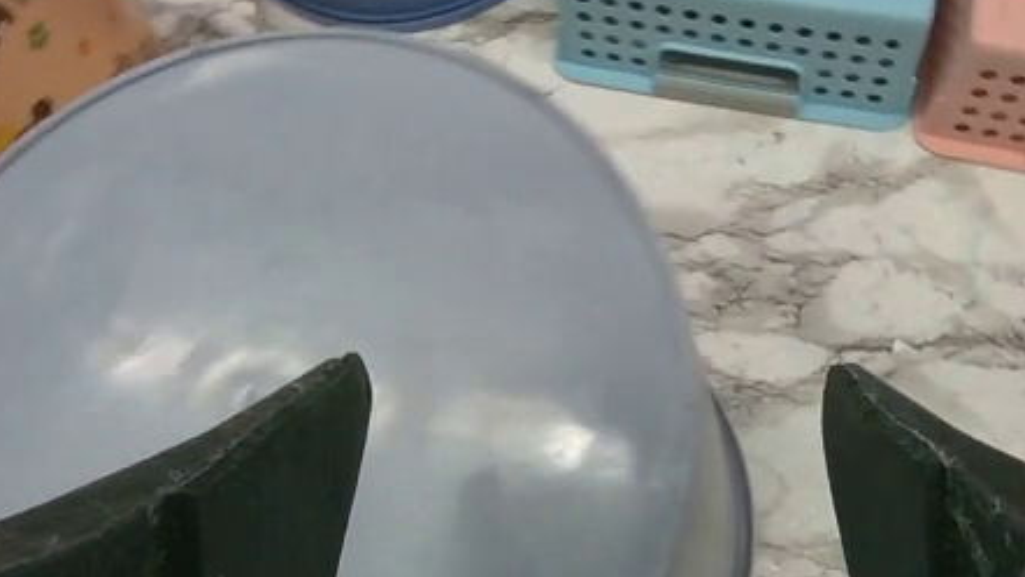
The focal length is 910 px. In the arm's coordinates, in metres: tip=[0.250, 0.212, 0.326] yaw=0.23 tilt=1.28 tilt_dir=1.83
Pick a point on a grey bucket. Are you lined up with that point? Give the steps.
Grey bucket: at (340, 240)
Where the gripper would land if lowered straight down: (618, 444)
Offset right in the image ≈ -0.064 m
Offset up in the image ≈ 0.049 m
Image right, in the arm's axes = (cos(yaw), sin(yaw)) = (cos(0.23), sin(0.23)) = (0.974, 0.228)
Image up, in the arm's axes = (-sin(yaw), cos(yaw)) = (-0.228, 0.974)
Move = offset right × image right + offset up × image up = -0.064 × (0.974, 0.228) + 0.049 × (-0.228, 0.974) = (-0.074, 0.033) m
Goal = tip + move = (0.250, 0.212) + (-0.074, 0.033) = (0.176, 0.245) m
Distance to move = √((-0.074)² + 0.033²) = 0.081 m
Lined up (within 0.02 m)? 0.081 ≥ 0.02, so no
